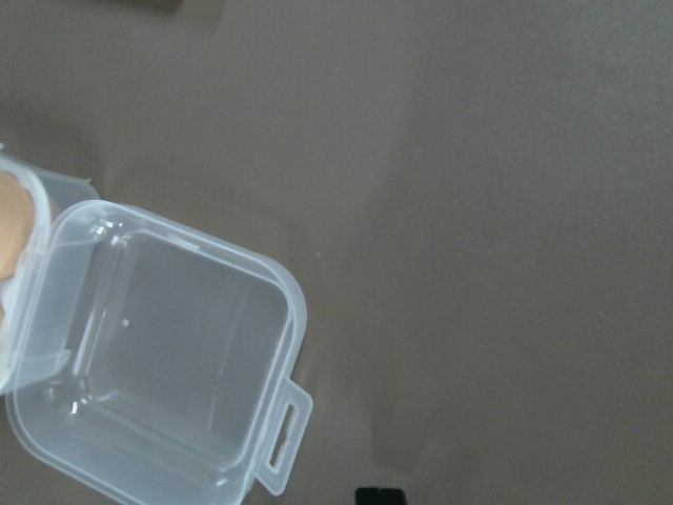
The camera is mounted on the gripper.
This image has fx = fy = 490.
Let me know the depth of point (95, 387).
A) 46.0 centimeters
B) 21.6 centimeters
B) 21.6 centimeters
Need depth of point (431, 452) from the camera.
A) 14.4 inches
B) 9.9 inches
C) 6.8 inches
C) 6.8 inches
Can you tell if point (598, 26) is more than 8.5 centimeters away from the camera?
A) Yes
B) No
A) Yes
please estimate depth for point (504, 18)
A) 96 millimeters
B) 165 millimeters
B) 165 millimeters
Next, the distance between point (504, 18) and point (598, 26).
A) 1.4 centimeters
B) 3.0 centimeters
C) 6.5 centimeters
B) 3.0 centimeters
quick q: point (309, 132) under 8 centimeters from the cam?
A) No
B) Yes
A) No
